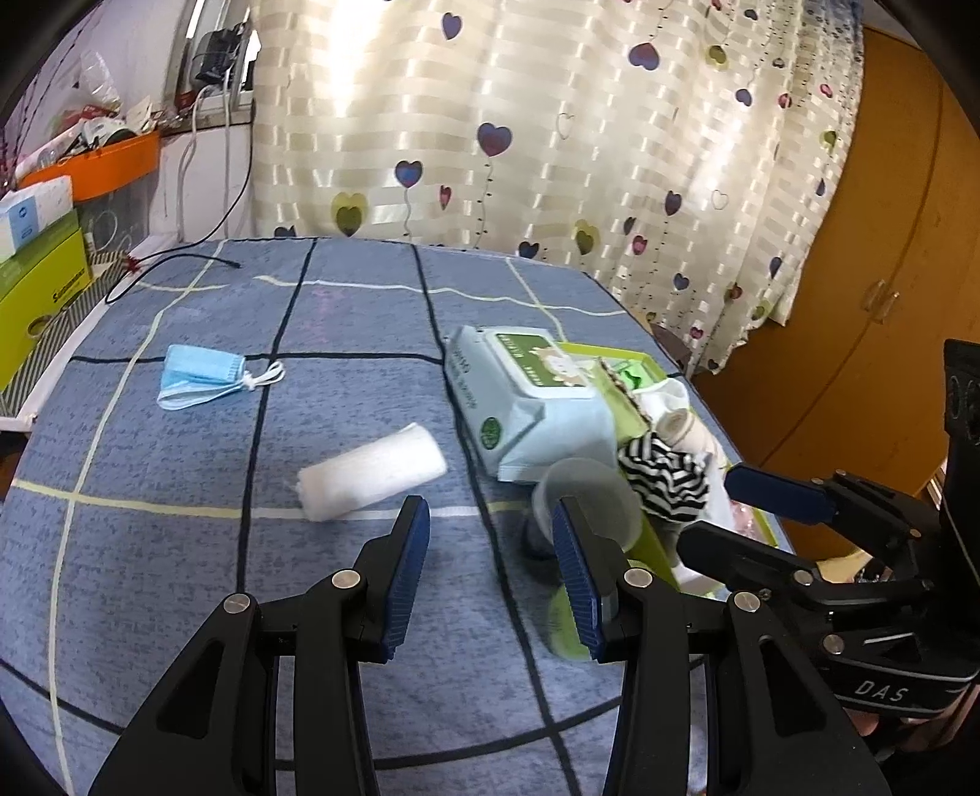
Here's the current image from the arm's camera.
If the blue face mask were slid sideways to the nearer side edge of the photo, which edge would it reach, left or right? Left
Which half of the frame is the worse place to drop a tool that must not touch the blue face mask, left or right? Left
